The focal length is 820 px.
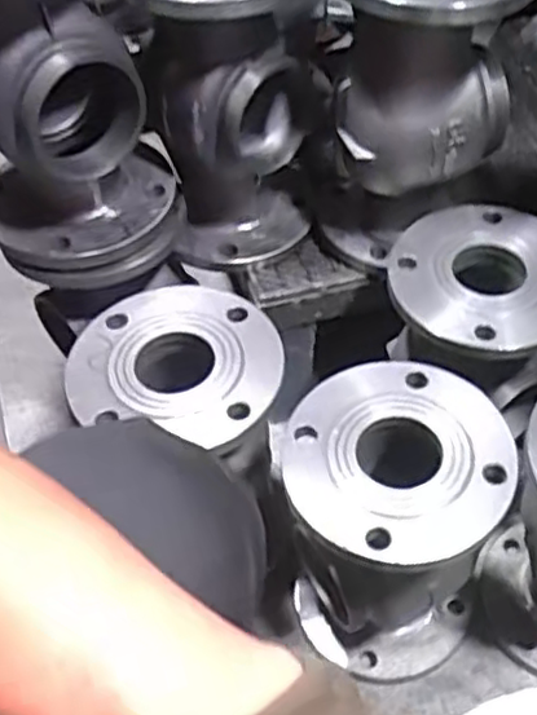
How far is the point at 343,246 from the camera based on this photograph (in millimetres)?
844

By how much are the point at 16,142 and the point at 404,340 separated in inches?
15.74

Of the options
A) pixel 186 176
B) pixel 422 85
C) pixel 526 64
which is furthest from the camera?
pixel 526 64

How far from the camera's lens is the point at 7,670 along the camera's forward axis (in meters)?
0.26

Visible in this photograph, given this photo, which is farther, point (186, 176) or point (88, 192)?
point (186, 176)

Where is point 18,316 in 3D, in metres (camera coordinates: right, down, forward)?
(-0.317, -0.051, 1.085)

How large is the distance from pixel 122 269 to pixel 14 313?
0.39m

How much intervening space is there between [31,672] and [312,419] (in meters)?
0.40

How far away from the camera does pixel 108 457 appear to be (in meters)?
0.37

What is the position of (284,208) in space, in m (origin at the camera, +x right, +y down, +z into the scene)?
(0.018, -0.156, 0.882)

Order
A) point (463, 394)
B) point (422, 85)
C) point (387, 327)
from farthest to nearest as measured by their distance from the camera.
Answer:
point (387, 327)
point (422, 85)
point (463, 394)

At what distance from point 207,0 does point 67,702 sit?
56.0 cm

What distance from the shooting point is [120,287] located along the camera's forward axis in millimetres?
783

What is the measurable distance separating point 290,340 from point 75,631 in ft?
2.00

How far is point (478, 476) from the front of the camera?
23.36 inches

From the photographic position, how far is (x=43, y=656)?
264 mm

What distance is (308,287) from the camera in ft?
2.70

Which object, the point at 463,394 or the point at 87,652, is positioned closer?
the point at 87,652

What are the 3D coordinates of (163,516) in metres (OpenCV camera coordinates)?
(-0.047, 0.072, 0.370)

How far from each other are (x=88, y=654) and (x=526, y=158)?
2.875 ft

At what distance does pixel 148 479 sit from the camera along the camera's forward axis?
0.37m

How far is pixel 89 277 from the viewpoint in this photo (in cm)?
75.8

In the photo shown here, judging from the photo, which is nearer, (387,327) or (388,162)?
(388,162)
